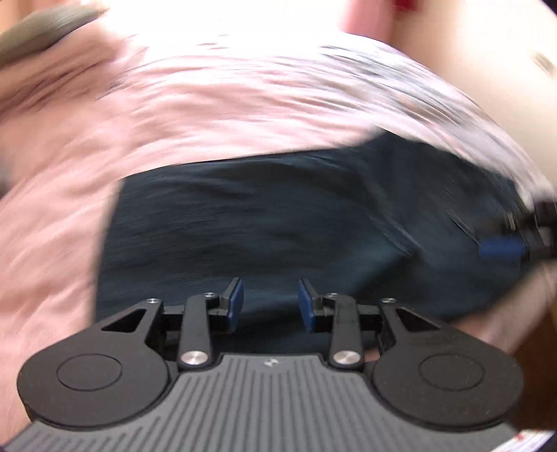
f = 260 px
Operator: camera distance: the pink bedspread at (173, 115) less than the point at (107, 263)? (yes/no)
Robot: No
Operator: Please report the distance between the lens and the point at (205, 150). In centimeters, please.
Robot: ~32.9 centimeters
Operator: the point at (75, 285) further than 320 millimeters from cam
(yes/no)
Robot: No
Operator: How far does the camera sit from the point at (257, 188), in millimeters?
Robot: ~262 millimeters
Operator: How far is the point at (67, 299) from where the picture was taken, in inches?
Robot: ~6.4 inches
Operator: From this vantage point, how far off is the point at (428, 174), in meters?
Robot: ~0.303 meters
